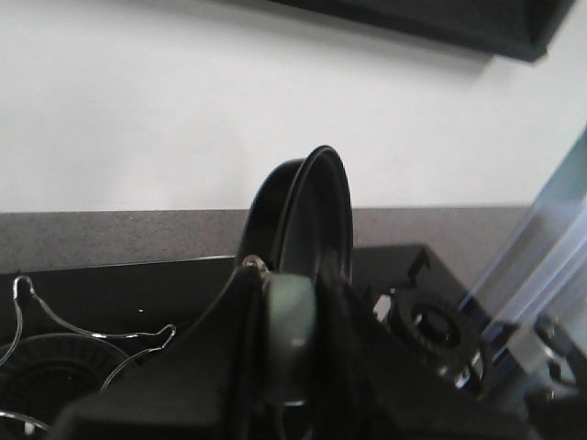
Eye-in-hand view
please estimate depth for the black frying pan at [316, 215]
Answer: 29.3 cm
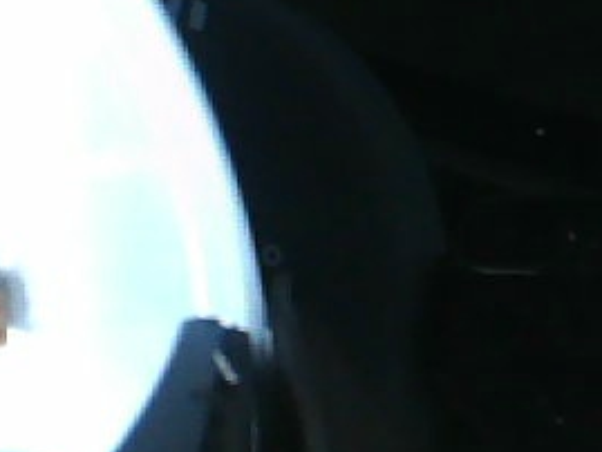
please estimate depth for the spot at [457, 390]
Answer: 18.1 cm
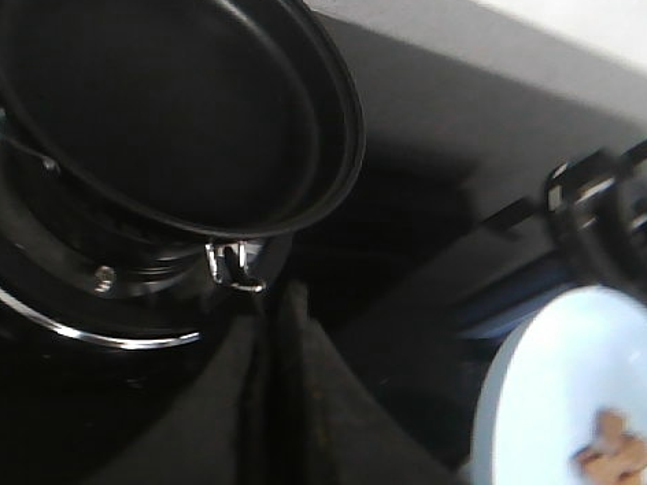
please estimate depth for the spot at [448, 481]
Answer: 7.2 cm
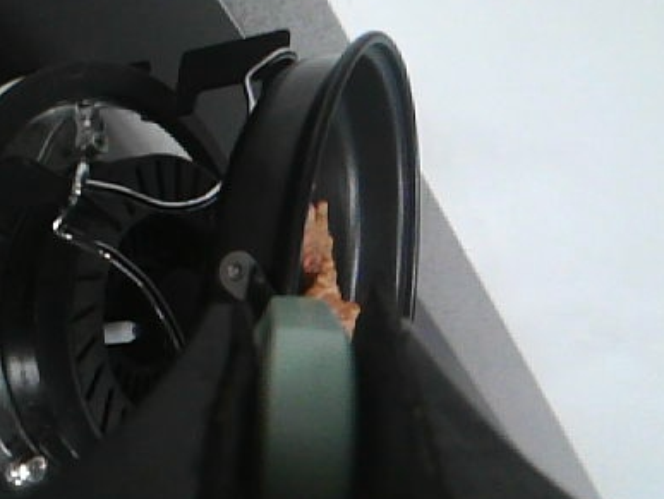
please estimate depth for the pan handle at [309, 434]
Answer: 10.5 cm
